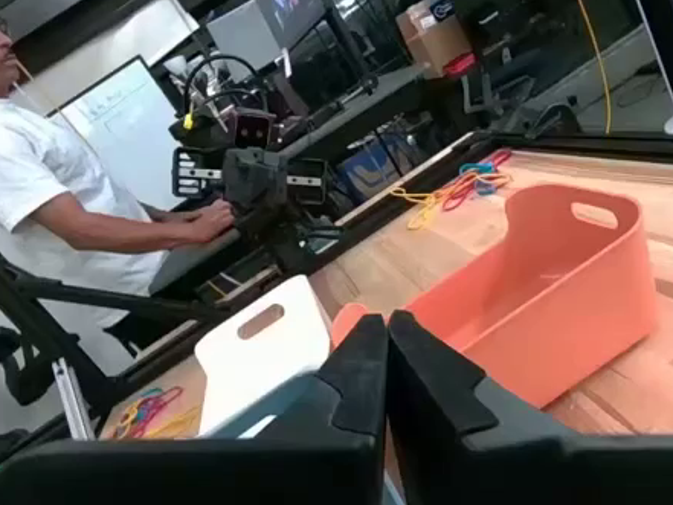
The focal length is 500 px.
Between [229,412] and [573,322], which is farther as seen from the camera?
[229,412]

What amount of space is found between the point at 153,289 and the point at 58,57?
2667 millimetres

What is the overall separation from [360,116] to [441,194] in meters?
0.41

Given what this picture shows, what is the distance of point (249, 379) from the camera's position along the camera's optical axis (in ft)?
1.78

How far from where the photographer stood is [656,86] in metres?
3.04

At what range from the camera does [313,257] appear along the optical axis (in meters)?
0.78

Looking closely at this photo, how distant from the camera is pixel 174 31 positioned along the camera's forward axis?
316.6 centimetres

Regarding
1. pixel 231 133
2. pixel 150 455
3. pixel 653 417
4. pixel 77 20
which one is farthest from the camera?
pixel 77 20

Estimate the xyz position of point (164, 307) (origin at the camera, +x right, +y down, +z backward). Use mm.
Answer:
(-261, 83, -755)

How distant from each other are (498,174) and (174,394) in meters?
0.54

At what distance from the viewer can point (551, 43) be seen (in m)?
3.24

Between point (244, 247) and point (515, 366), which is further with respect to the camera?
point (244, 247)

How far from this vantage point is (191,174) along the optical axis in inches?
22.56

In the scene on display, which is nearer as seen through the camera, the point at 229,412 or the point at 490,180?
the point at 229,412

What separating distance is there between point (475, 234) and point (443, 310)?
0.19m

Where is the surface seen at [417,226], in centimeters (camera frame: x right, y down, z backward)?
(11.4, -3.6, -69.5)

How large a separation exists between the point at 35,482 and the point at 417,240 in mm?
635

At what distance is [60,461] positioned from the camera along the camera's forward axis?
36mm

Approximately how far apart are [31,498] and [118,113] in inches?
136.51

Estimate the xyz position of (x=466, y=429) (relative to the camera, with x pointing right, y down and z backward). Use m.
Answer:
(0.016, 0.021, -0.060)

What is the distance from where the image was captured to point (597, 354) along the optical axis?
0.30 m

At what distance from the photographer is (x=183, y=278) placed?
1.11 m

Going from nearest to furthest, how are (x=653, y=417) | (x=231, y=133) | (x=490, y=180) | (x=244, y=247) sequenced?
(x=653, y=417)
(x=231, y=133)
(x=490, y=180)
(x=244, y=247)
